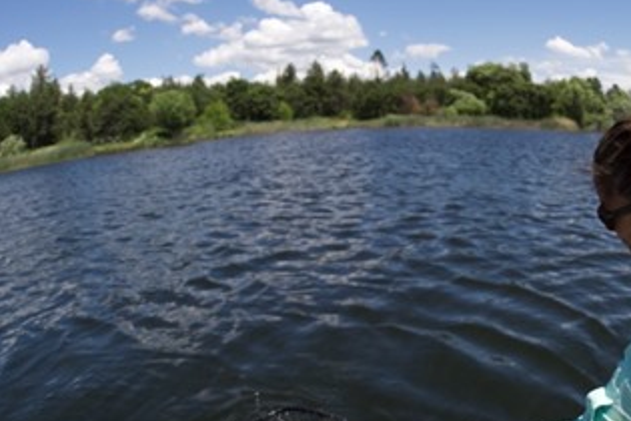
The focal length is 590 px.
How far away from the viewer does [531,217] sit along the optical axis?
629 inches

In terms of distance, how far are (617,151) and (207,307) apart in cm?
885

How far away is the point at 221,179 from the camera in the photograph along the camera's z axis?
2977 cm

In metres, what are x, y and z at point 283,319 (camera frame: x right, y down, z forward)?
(-0.45, 1.68, 9.06)

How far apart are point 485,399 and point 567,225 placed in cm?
1020

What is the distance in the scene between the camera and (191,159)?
4614 centimetres

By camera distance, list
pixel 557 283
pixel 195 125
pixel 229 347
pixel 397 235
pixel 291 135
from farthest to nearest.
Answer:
1. pixel 195 125
2. pixel 291 135
3. pixel 397 235
4. pixel 557 283
5. pixel 229 347

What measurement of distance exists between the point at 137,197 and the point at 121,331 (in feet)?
58.3

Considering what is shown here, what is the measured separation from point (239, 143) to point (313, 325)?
52.9 meters

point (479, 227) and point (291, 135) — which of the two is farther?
point (291, 135)

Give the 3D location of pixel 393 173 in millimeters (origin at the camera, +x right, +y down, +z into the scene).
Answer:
(3610, -1580, 26777)

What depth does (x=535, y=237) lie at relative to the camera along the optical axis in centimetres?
1353

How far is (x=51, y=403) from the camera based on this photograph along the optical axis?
7.57 meters

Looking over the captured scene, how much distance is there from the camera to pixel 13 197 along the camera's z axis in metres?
35.8

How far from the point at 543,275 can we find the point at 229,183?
19084 millimetres

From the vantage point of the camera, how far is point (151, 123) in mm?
82498

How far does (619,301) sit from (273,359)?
5.78 meters

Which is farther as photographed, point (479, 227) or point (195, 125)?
point (195, 125)

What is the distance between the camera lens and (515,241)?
13088mm

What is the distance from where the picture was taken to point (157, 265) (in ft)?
44.4

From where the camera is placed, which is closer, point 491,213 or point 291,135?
point 491,213

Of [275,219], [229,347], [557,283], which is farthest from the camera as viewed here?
[275,219]

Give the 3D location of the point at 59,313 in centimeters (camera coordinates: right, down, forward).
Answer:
(-443, 190, 1122)
